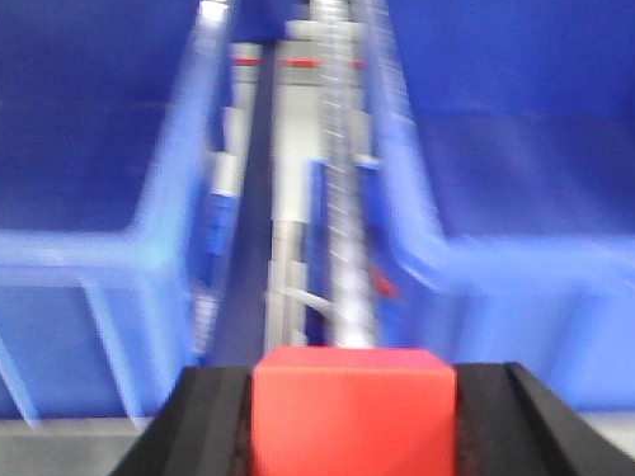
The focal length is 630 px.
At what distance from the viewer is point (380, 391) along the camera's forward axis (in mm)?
102

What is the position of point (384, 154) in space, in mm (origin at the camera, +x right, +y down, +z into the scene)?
(43, -54, 404)

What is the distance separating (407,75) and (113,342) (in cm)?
50.1

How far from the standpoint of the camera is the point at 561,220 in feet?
2.028

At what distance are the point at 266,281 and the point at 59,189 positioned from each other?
24.5cm

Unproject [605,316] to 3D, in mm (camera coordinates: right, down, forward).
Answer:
(170, 47, 366)

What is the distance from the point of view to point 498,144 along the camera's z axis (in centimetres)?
72.9

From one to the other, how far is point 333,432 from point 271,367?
1.5cm

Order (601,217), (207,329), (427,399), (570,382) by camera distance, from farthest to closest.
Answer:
(601,217) → (207,329) → (570,382) → (427,399)

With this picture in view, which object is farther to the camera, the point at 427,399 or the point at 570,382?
the point at 570,382

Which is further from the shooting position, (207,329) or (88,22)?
(88,22)

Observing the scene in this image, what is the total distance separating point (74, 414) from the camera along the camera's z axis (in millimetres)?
421

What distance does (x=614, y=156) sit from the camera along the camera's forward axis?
0.711 m

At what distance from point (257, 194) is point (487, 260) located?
13.34 inches

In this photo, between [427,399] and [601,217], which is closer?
[427,399]

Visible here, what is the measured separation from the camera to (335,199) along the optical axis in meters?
0.600

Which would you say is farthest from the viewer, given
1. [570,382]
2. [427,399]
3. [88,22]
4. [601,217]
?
[88,22]

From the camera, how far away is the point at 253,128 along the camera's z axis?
0.724 m

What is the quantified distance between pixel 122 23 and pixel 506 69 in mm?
437

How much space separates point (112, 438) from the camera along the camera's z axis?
1.395 feet

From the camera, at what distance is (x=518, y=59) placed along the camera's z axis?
731mm

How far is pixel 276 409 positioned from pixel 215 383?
11 mm

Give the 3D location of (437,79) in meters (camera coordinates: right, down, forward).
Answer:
(0.144, -0.190, 0.747)
